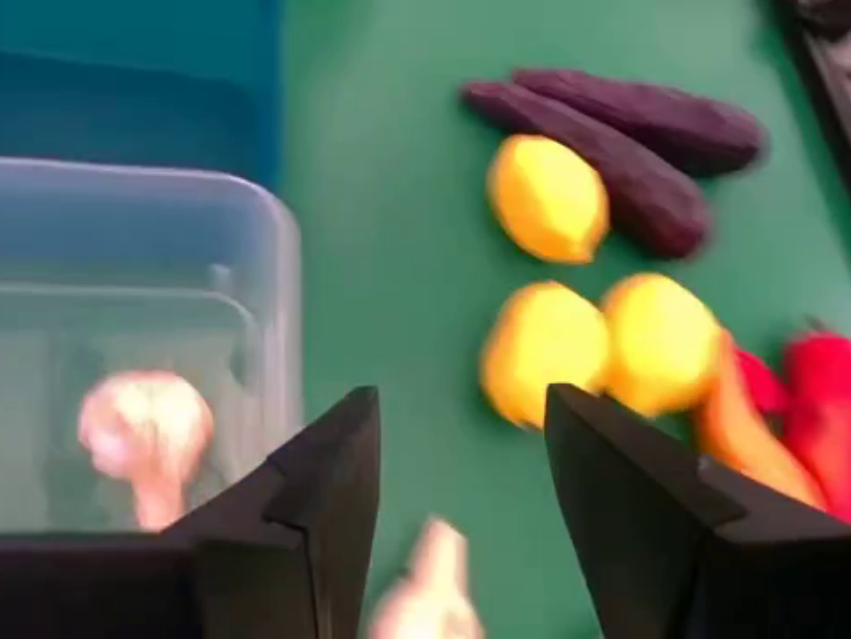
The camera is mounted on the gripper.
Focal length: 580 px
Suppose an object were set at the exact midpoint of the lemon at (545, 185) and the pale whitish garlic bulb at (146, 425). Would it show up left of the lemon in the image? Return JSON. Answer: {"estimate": "yes"}
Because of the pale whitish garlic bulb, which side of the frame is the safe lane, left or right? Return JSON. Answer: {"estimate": "right"}
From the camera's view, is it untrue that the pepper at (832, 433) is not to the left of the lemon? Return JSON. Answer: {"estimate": "no"}
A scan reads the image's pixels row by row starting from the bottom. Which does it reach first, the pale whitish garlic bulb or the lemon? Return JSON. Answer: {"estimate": "the pale whitish garlic bulb"}
